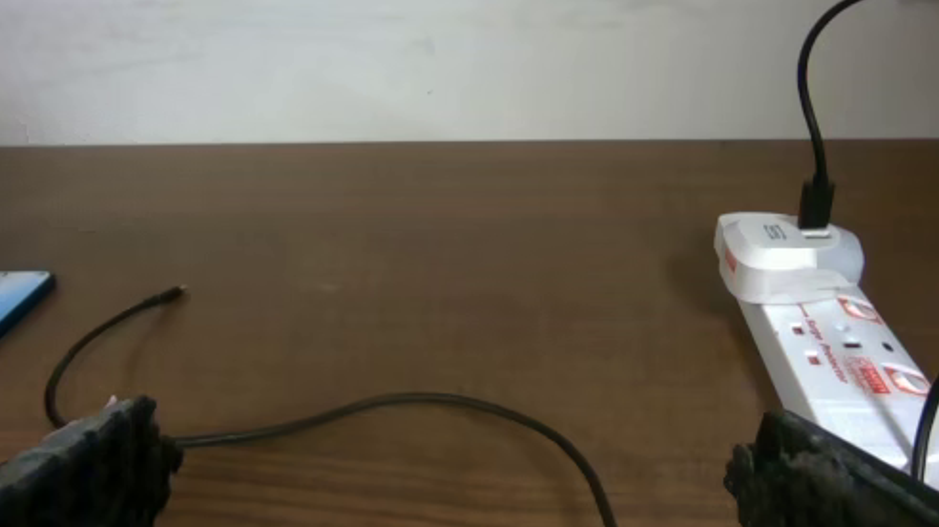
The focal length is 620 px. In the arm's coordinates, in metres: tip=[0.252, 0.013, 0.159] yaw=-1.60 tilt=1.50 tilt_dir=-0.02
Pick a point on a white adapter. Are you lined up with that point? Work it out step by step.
White adapter: at (850, 382)
Going straight down, the gripper lands: below the picture
Error right in the picture ≈ 0.176 m
Error up in the picture ≈ 0.150 m
Picture right, in the arm's axes = (cos(yaw), sin(yaw)) = (cos(-1.60), sin(-1.60)) = (-0.029, -1.000)
Picture up, in the arm's axes = (-sin(yaw), cos(yaw)) = (1.000, -0.029)
Move = error right × picture right + error up × picture up = 0.176 × (-0.029, -1.000) + 0.150 × (1.000, -0.029) = (0.145, -0.180) m
Goal = tip + move = (0.252, 0.013) + (0.145, -0.180) = (0.397, -0.167) m
Distance to move = √(0.145² + (-0.180)²) = 0.231 m
Lined up (within 0.02 m)? 0.231 ≥ 0.02, so no
